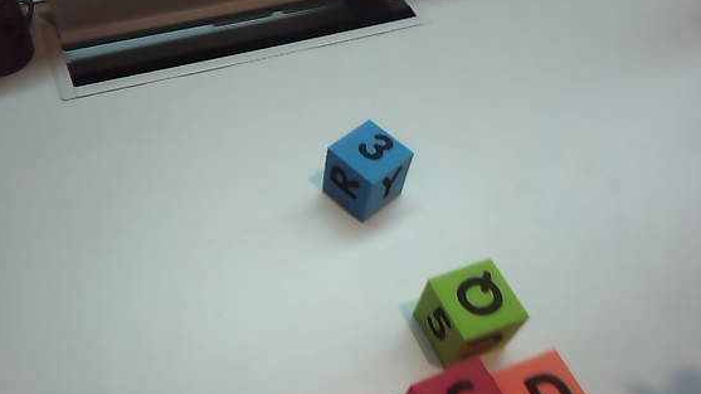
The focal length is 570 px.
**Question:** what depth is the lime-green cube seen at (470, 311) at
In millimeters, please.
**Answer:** It's roughly 384 millimeters from the lens.

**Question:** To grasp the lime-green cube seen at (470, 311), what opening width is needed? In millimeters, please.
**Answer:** Just about 69 millimeters.

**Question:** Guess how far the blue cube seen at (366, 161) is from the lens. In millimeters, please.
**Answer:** About 452 millimeters from the camera.

